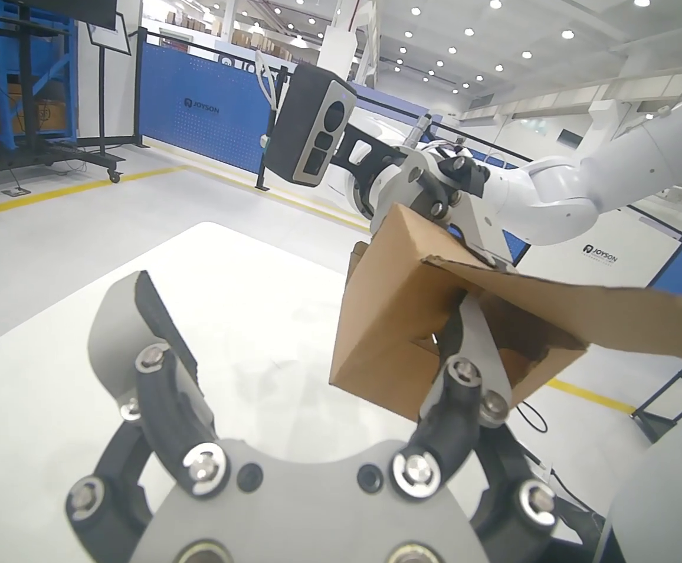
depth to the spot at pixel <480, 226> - 0.15m
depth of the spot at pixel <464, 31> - 4.83m
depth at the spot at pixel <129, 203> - 1.81m
